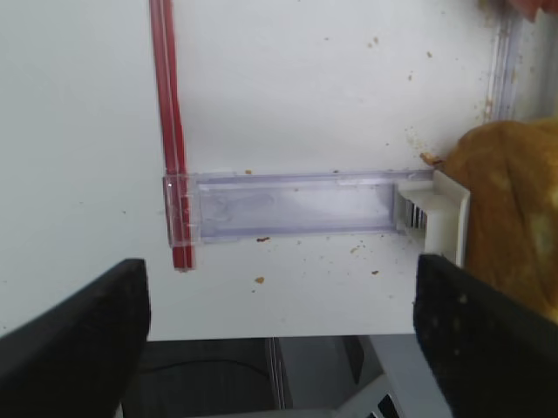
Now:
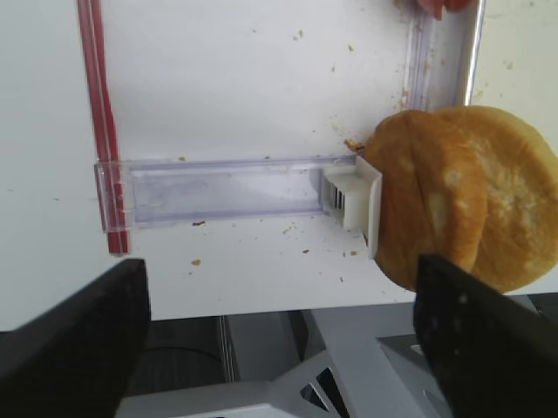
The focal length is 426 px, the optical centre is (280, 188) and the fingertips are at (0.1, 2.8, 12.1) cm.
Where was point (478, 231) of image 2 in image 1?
out of view
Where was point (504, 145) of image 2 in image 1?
out of view
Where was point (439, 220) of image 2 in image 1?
[544, 245]
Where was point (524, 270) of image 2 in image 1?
out of view
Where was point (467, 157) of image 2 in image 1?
out of view
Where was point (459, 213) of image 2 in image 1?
out of view
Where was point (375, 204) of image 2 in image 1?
[464, 225]
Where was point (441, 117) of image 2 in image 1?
[539, 128]
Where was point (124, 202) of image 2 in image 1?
[190, 216]
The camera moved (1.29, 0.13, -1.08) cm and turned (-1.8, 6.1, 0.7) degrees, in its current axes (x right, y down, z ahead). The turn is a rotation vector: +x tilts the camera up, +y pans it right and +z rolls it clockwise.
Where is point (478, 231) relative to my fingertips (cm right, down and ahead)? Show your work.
Same point in image 1: out of view, so can't triangulate
Estimated depth ≈ 16.8 cm
Right of the camera = (x − centre x) × depth ÷ focal length = (478 − 280) × 16.8 ÷ 426 = 7.8 cm
Down from the camera = (y − centre y) × depth ÷ focal length = (231 − 188) × 16.8 ÷ 426 = 1.7 cm
Offset = (right, down, depth) − fingertips = (7.8, 1.7, 16.8) − (0.1, 2.8, 12.1) = (7.7, -1.1, 4.7) cm
Between the fingers? no
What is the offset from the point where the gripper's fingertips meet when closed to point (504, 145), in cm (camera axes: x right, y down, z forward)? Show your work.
Same point in image 1: out of view, so can't triangulate
Estimated depth ≈ 18.1 cm
Right of the camera = (x − centre x) × depth ÷ focal length = (504 − 280) × 18.1 ÷ 426 = 9.5 cm
Down from the camera = (y − centre y) × depth ÷ focal length = (145 − 188) × 18.1 ÷ 426 = -1.8 cm
Offset = (right, down, depth) − fingertips = (9.5, -1.8, 18.1) − (0.1, 2.8, 12.1) = (9.4, -4.6, 6.0) cm
Between the fingers? no
